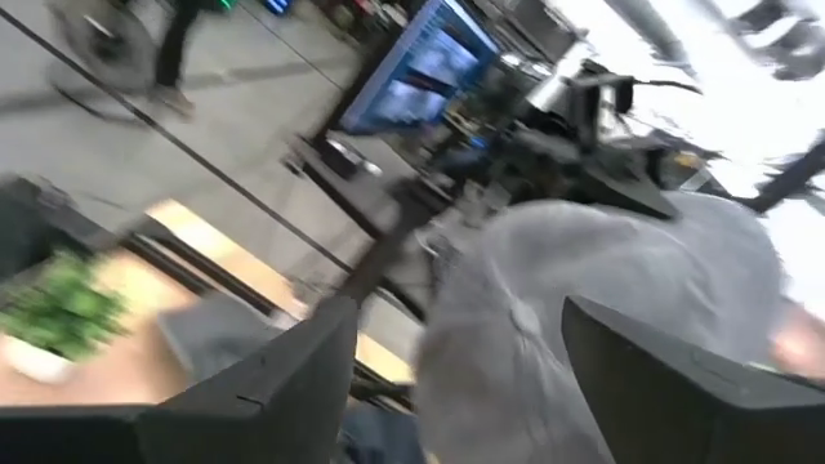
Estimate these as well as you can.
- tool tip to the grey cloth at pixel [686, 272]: 20.3 cm
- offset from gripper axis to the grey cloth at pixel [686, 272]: right 15.0 cm, down 4.9 cm
